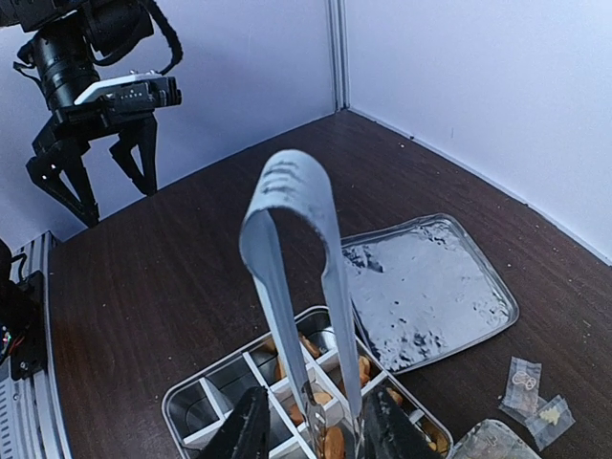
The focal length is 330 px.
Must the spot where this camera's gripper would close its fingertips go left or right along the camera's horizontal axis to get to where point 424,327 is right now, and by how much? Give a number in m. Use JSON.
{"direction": "right", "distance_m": 0.120}

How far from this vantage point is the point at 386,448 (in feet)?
0.200

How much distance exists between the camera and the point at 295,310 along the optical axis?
1.168 ft

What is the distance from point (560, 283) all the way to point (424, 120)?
0.394 metres

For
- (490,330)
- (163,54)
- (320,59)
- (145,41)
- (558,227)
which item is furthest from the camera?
(320,59)

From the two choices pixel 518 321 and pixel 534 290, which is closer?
pixel 518 321

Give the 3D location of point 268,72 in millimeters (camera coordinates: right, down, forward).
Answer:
(-87, -319, 614)

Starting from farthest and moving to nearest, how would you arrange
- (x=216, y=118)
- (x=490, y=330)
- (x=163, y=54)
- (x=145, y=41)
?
(x=216, y=118), (x=163, y=54), (x=145, y=41), (x=490, y=330)

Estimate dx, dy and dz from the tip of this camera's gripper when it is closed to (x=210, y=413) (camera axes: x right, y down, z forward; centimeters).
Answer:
(-9.7, 12.3, 17.2)

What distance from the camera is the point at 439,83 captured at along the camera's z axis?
51.4 cm

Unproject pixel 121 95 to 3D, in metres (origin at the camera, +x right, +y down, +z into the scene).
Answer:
(-0.149, -0.105, 0.213)

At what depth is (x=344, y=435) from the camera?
23.5 cm

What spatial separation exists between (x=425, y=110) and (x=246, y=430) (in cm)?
62.2

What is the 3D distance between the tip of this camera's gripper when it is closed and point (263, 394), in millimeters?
17

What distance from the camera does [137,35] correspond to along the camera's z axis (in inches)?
9.64

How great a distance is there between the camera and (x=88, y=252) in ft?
1.479

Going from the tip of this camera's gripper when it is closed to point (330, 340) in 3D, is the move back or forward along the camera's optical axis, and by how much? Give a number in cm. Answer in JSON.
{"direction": "forward", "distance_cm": 20.8}

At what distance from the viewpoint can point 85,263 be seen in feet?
1.426

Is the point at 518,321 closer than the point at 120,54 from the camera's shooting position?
No

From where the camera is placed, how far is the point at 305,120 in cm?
73.3

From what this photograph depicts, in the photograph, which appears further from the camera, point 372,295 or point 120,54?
point 372,295

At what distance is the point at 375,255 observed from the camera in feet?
1.311

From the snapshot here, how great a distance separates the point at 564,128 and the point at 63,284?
79.5 cm

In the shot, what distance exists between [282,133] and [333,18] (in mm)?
289

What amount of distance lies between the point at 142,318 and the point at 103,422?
14.0 centimetres

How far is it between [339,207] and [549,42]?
399mm

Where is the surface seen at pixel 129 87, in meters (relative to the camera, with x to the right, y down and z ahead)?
(-0.141, -0.108, 0.209)
